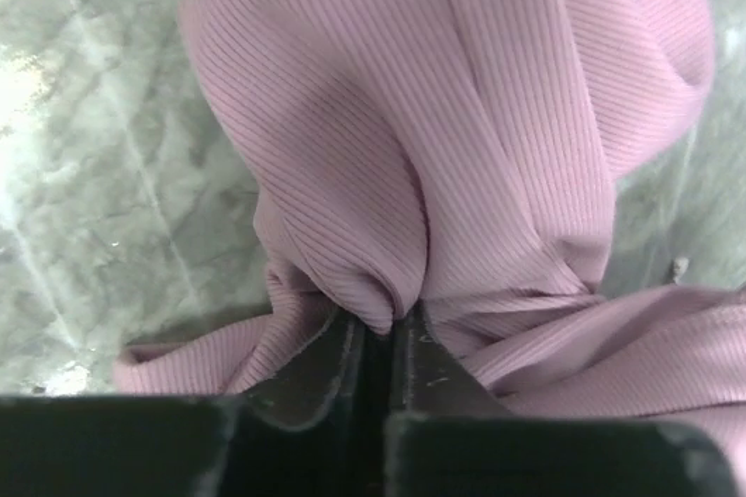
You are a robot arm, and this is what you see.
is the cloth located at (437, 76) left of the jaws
no
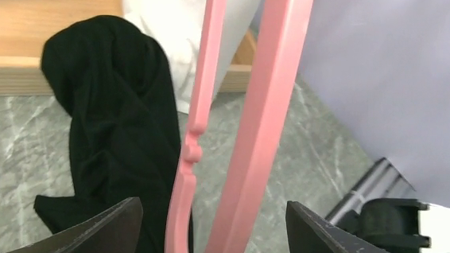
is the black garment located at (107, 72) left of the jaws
yes
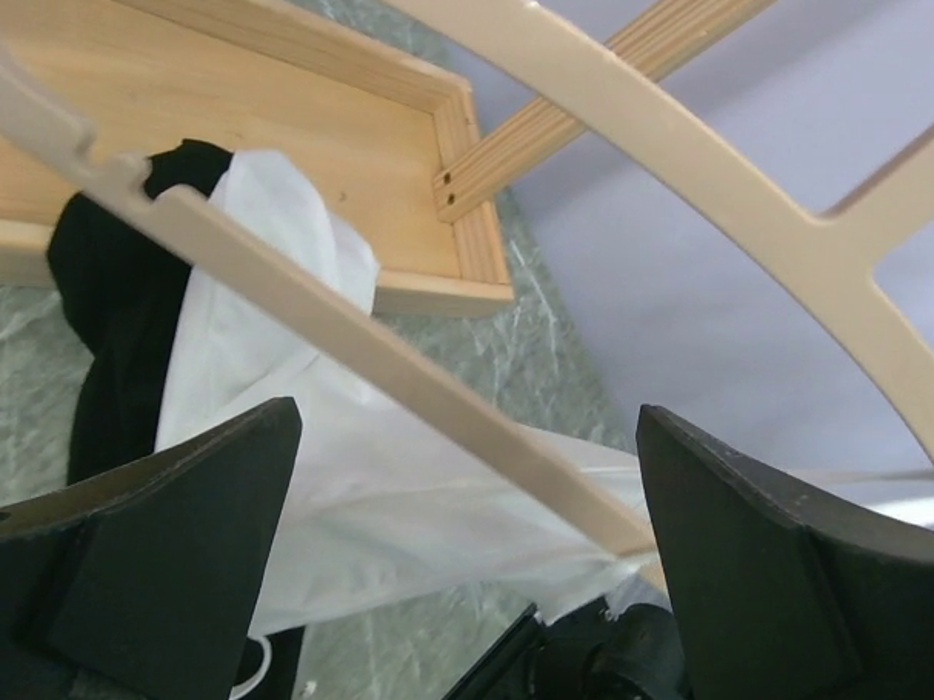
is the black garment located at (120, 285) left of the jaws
yes
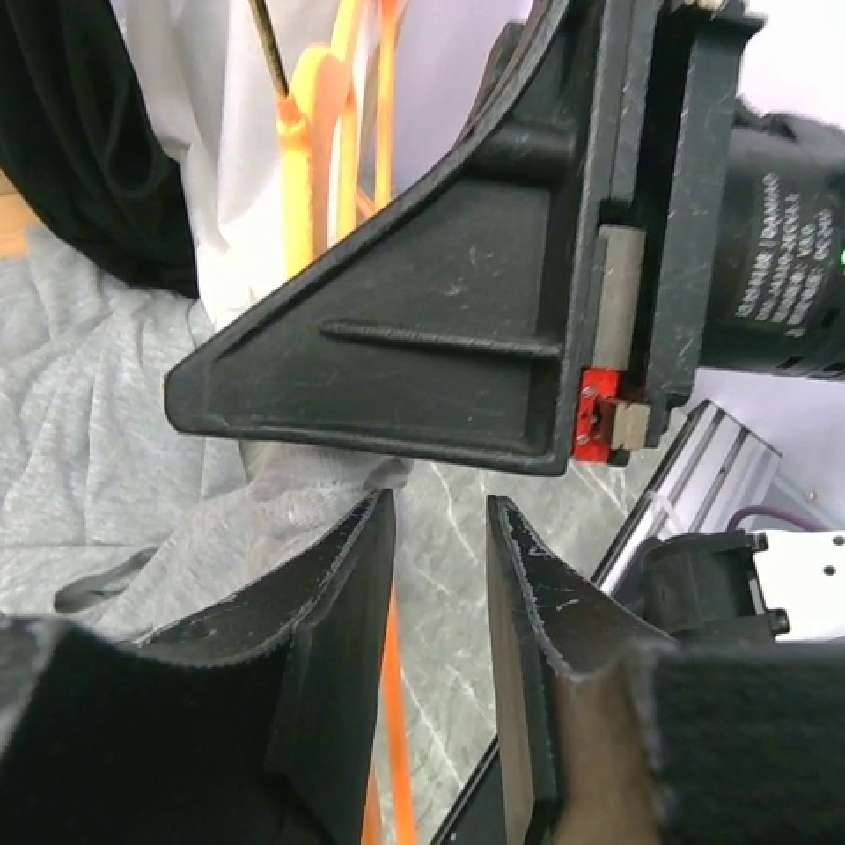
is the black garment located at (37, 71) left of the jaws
yes
